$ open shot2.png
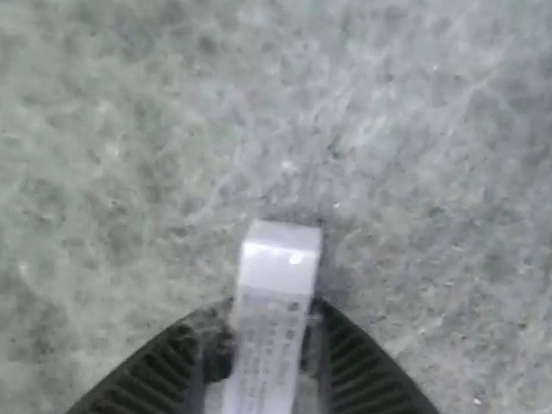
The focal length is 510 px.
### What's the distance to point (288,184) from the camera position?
Roughly 11.4 centimetres.

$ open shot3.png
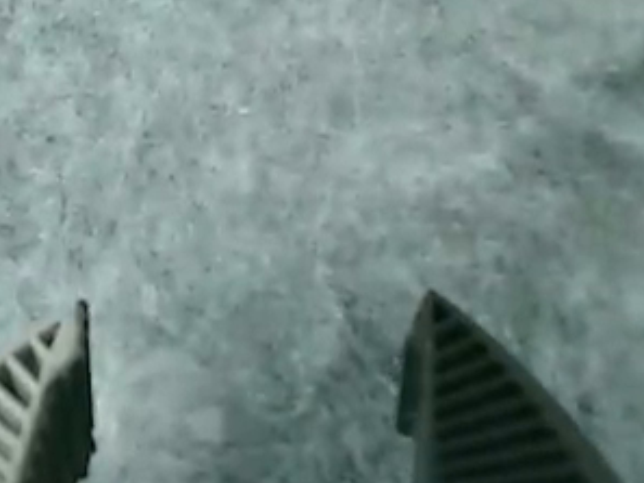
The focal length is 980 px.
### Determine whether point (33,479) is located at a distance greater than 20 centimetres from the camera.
No.

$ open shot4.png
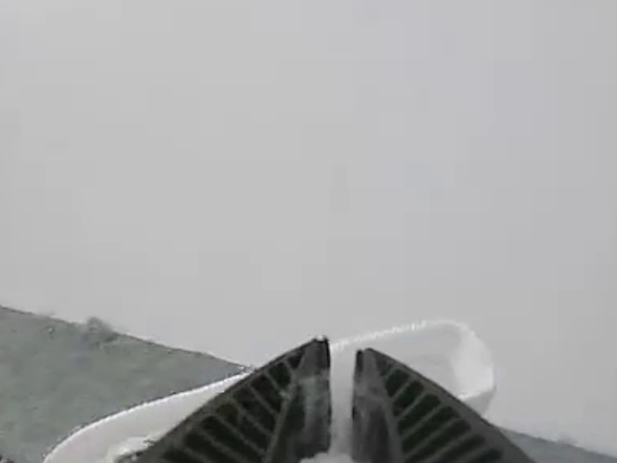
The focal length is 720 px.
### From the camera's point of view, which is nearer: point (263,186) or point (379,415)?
Point (379,415).

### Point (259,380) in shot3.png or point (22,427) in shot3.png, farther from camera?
Point (259,380) in shot3.png.

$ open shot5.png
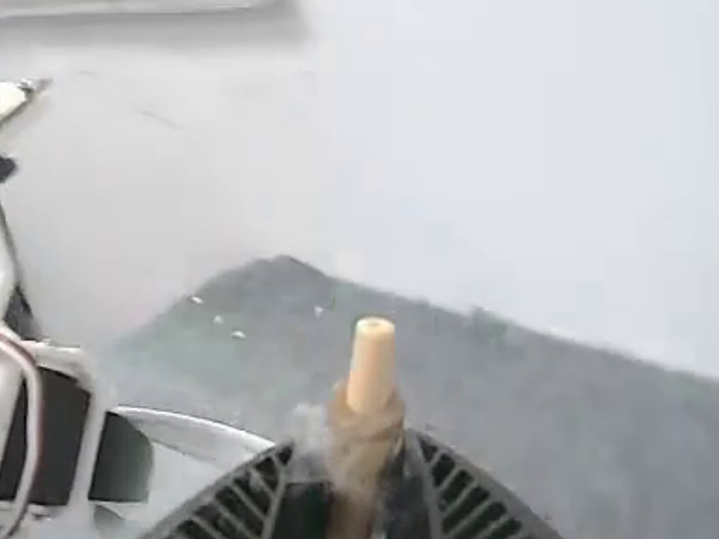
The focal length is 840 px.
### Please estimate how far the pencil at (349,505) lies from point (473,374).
Roughly 44.1 centimetres.

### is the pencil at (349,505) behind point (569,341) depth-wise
No.

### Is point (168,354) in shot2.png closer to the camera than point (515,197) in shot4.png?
Yes.

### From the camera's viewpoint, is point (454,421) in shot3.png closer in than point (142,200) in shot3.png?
Yes.

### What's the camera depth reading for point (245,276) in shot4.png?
Roughly 57.8 centimetres.

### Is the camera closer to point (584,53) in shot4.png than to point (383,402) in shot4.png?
No.

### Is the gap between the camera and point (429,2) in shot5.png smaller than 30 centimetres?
No.

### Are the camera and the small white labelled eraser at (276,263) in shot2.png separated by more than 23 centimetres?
No.

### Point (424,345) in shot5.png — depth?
Roughly 59.2 centimetres.

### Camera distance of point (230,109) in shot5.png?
Roughly 70.8 centimetres.

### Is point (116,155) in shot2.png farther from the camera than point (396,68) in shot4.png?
No.

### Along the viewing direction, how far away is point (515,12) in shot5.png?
Roughly 49.4 centimetres.

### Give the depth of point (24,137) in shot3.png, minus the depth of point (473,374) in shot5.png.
-36.0 centimetres.

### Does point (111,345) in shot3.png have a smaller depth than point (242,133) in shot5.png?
Yes.

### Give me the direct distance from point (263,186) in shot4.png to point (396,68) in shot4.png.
Roughly 13.8 centimetres.

